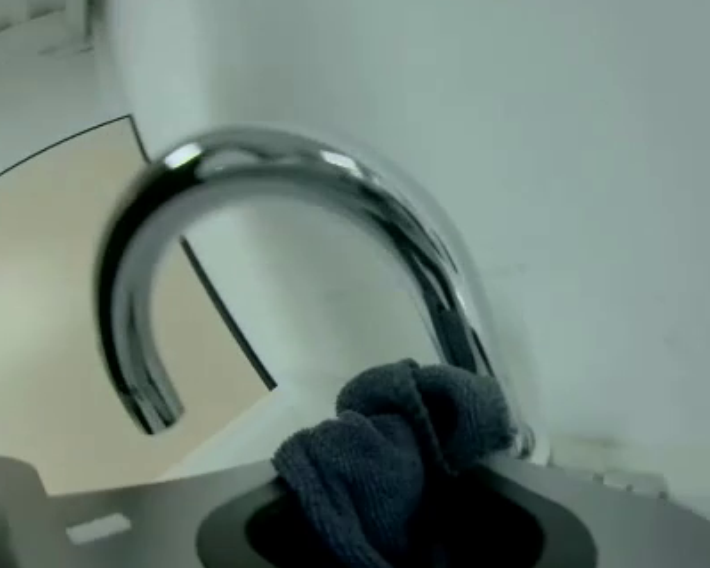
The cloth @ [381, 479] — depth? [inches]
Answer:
Roughly 2.6 inches.
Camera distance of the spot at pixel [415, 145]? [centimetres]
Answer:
About 14.3 centimetres.
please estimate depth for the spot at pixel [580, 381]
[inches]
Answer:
4.5 inches.
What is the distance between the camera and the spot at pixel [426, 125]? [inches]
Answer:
The spot at pixel [426, 125] sits about 5.2 inches away.
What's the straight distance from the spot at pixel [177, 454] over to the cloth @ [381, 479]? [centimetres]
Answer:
It comes to 84.3 centimetres.
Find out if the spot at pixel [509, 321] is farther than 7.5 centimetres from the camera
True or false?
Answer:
True.
